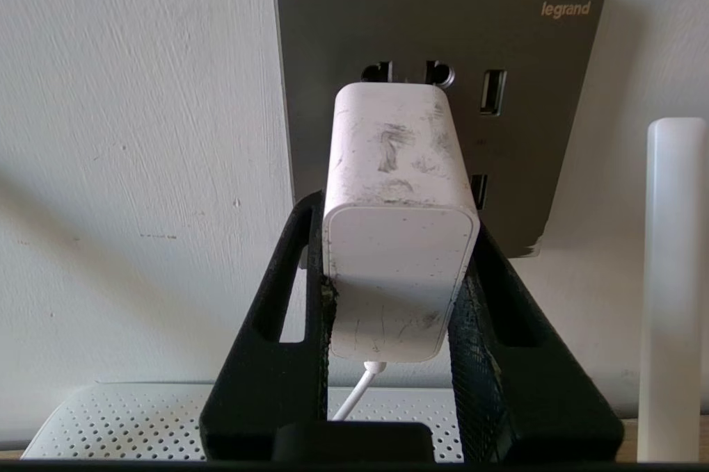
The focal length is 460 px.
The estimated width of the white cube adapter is 30 mm.
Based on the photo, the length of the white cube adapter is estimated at 70 mm.
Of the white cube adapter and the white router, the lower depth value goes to the white cube adapter.
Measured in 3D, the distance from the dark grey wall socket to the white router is 186 mm.
